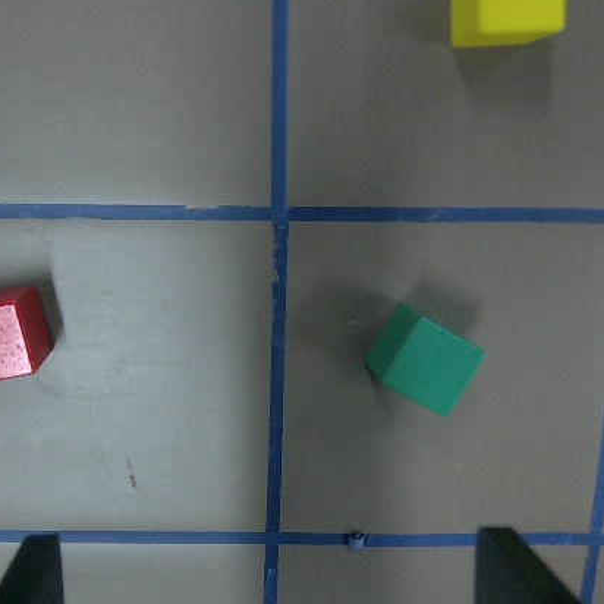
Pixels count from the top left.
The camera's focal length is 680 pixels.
- how much left or right till im lined up with the green block
Roughly is fine.
- right by 12 centimetres
- Give me the depth of the green block. Roughly is fine.
- 42 centimetres
